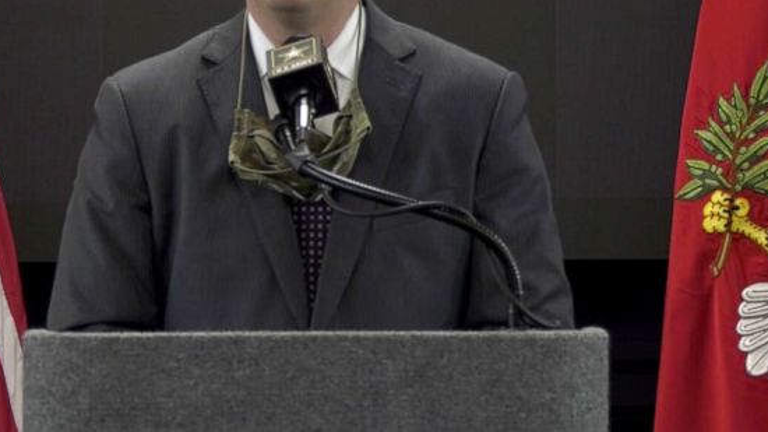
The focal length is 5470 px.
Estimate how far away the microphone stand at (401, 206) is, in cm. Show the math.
Endpoints: (292, 146), (558, 326)
True size ≈ 27.3 cm
Size in pixels = √((558 − 292)² + (326 − 146)²) = 321 px
Distance = focal length × true size ÷ size in pixels = 5470 × 27.3 ÷ 321 = 465.2 cm
